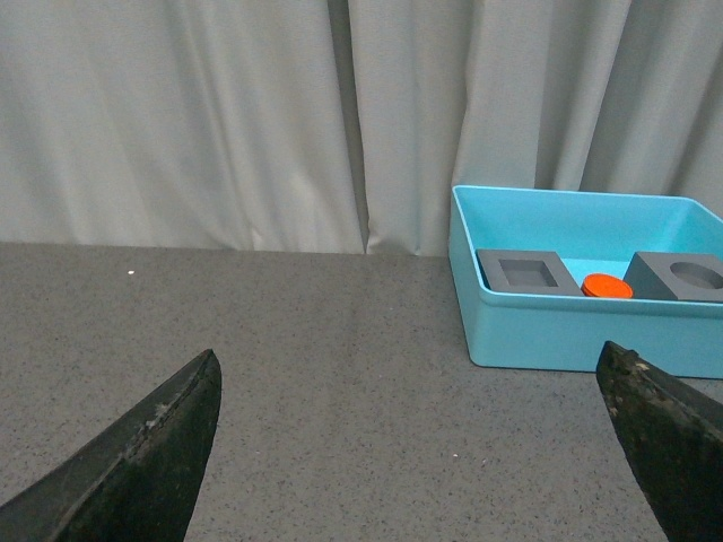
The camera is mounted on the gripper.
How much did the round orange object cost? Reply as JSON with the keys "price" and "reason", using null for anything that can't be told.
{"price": null, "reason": "The photo doesn't show what the round orange object cost."}
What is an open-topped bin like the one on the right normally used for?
Holding or storing things
The blue box at (565, 334) vs the spot at pixel (389, 267): is the first one nearer the camera?
Yes
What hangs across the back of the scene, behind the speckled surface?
It is a pale grey curtain hanging in folds.
